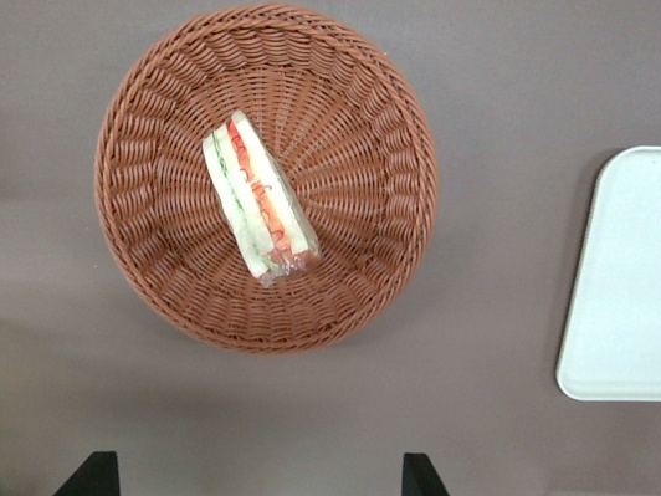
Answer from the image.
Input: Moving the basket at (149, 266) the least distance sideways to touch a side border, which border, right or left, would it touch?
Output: left
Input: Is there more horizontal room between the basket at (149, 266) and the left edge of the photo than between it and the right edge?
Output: no
